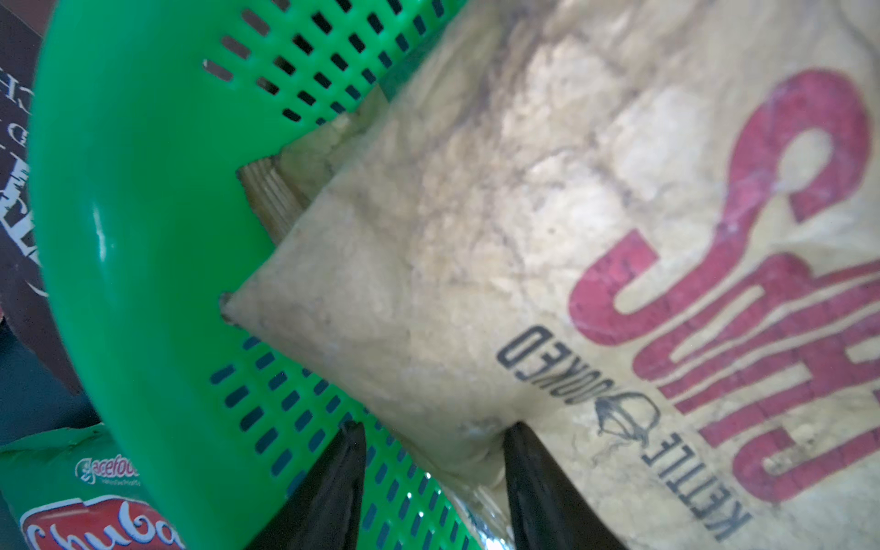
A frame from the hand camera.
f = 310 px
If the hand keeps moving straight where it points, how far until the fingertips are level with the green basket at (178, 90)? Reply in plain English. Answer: Measured along the approach axis, the fingertips are short of the green basket at (178, 90) by 0.7 in.
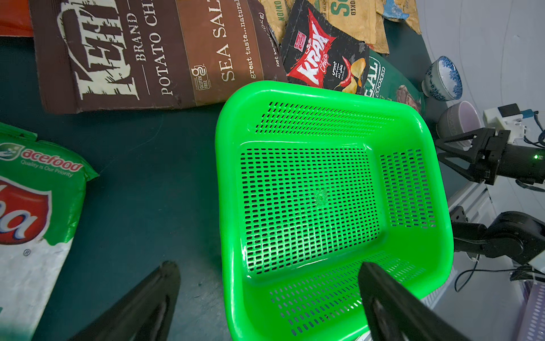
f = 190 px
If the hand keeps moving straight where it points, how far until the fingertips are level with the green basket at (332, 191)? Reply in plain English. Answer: Measured along the approach axis, the fingertips are short of the green basket at (332, 191) by 8.6 in.
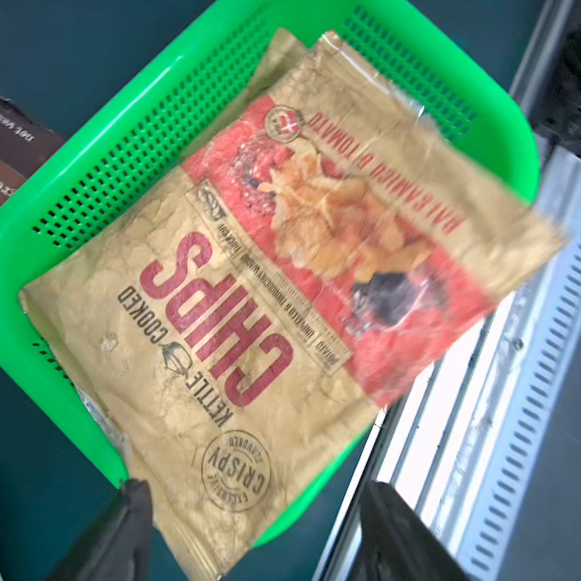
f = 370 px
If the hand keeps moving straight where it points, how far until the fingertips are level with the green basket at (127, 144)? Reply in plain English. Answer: Measured along the approach axis, the fingertips are short of the green basket at (127, 144) by 8.9 in.
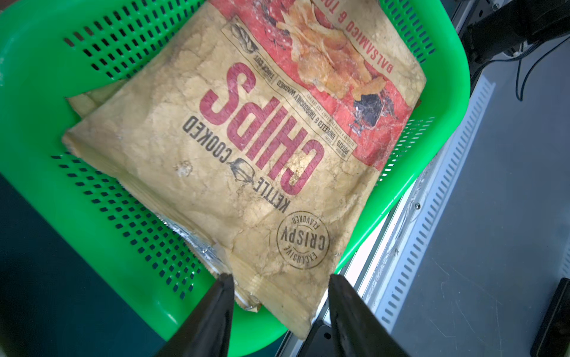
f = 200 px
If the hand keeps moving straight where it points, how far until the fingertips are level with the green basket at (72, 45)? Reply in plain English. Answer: Measured along the approach axis, the fingertips are short of the green basket at (72, 45) by 4.0 in.
